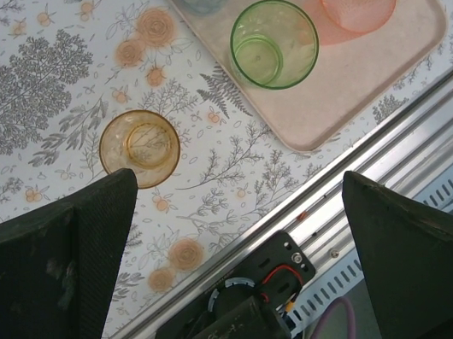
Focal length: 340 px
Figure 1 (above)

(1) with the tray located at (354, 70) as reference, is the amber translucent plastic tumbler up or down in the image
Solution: Up
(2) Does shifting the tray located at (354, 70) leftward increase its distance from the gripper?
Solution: No
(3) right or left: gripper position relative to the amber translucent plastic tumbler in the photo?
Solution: Left
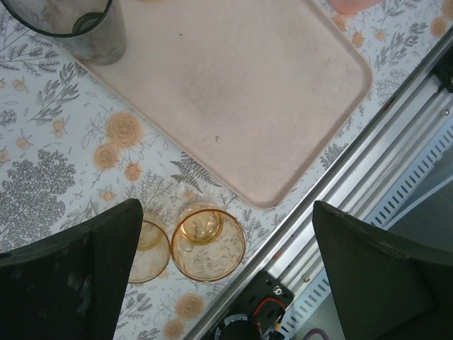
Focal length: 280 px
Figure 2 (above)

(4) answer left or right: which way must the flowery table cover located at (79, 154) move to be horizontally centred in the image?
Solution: Right
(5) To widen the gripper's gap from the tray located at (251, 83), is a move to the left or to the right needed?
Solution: Left
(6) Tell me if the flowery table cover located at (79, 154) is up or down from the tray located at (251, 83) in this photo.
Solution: Down
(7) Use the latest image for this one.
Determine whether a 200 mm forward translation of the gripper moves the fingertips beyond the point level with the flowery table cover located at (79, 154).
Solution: Yes
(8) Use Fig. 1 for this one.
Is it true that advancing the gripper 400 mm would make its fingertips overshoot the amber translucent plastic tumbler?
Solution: Yes
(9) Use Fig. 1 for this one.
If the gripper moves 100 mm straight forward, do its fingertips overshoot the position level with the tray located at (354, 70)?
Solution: No
